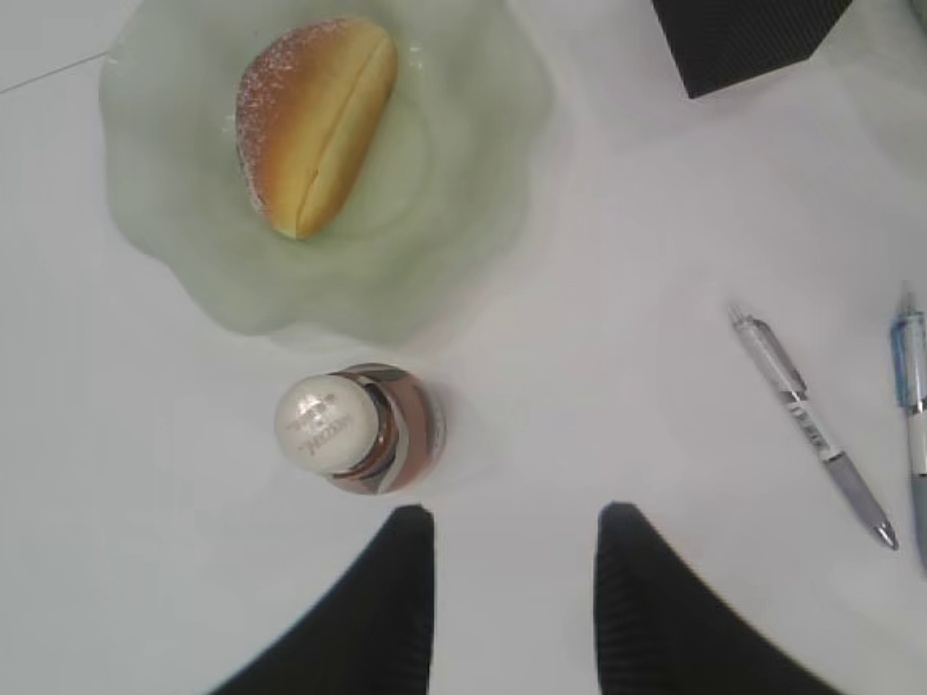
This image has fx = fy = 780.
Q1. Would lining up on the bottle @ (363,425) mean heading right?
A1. No

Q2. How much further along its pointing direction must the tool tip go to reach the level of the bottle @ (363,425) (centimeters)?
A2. ~12.6 cm

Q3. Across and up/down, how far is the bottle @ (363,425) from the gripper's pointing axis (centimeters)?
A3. Left by 4.7 cm; down by 3.9 cm

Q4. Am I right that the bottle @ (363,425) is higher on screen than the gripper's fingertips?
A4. Yes

